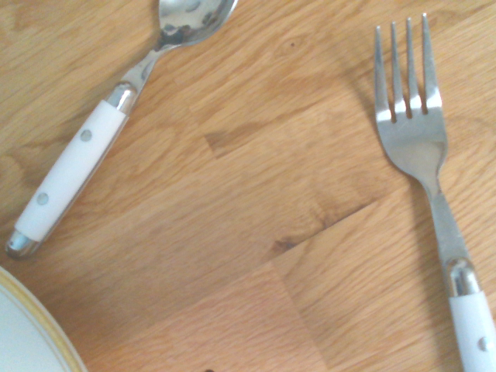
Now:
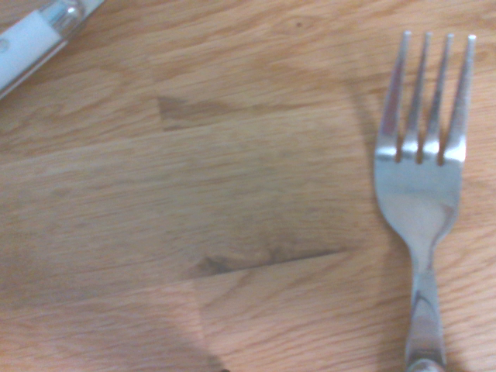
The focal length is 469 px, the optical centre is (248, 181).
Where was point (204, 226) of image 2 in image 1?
[270, 218]
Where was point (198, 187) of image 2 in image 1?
[255, 191]
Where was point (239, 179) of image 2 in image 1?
[282, 175]
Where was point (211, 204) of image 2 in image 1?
[269, 200]
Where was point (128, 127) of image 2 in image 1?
[188, 166]
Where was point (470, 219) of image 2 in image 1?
[458, 146]
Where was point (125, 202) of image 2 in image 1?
[206, 220]
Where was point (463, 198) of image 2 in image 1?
[448, 133]
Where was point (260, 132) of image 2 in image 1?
[285, 136]
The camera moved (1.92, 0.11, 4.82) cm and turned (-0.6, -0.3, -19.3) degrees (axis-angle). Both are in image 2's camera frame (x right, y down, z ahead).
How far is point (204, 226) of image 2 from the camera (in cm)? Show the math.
Same point in image 1: (270, 218)
Lens distortion: small
Corrected for the turn = (270, 218) rotated by (0.6, 0.3, 19.3) degrees = (260, 219)
Parallax in x = 260 - 204 = 56 px
Pixels from centre = 260 - 248 = 12 px
Depth = (focal length * move right - pixels from centre * move ahead) / parallax = (469 * 1.92 - 12 * 4.82) / 56 = (900.48 - 57.84) / 56 = 842.64 / 56 = 15.0 cm
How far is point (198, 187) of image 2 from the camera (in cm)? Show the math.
Same point in image 1: (255, 191)
Lens distortion: small
Corrected for the turn = (255, 191) rotated by (0.6, 0.3, 19.3) degrees = (255, 188)
Parallax in x = 255 - 198 = 57 px
Pixels from centre = 255 - 248 = 7 px
Depth = (focal length * move right - pixels from centre * move ahead) / parallax = (469 * 1.92 - 7 * 4.82) / 57 = (900.48 - 33.74) / 57 = 866.74 / 57 = 15.2 cm
